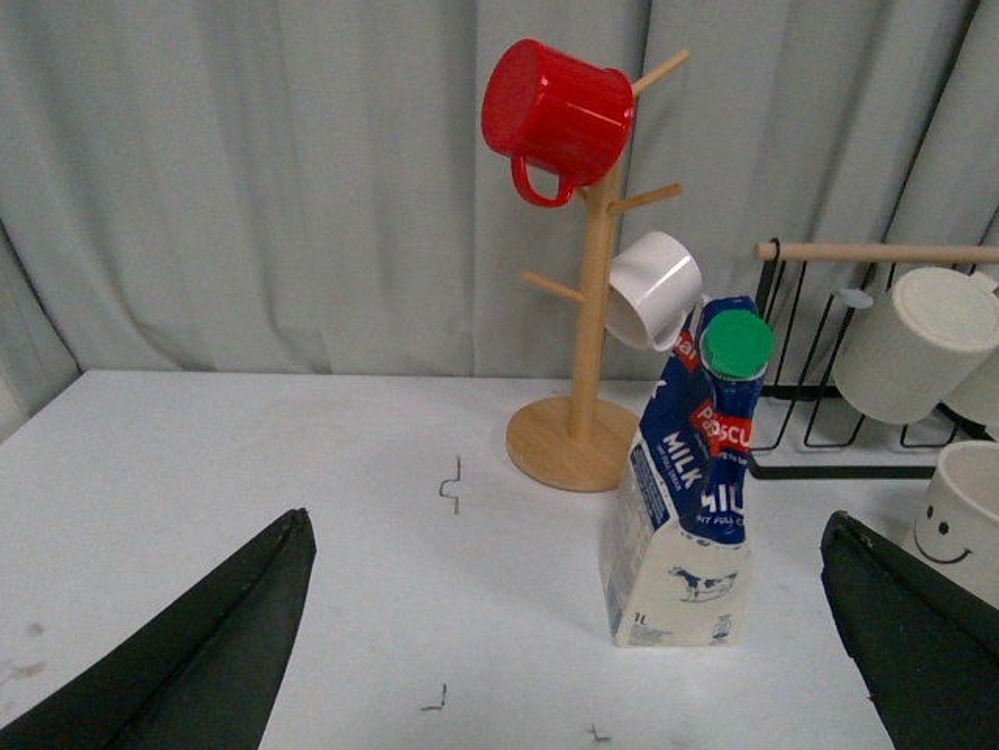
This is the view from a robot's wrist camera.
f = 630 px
Q1. To make the cup at (556, 110) bump the green cap at (737, 344) by a sideways shove, should the shove go rightward or leftward, as the camera sees it?
A1. rightward

Q2. Taking the top-left corner as the origin, which would have the maximum y pixel coordinate, the cup at (556, 110) or the green cap at (737, 344)?
A2. the green cap

Q3. Which of the cup at (556, 110) or the green cap at (737, 344) could be slid right, as the camera sees it, without getting any closer to the other?
A3. the green cap

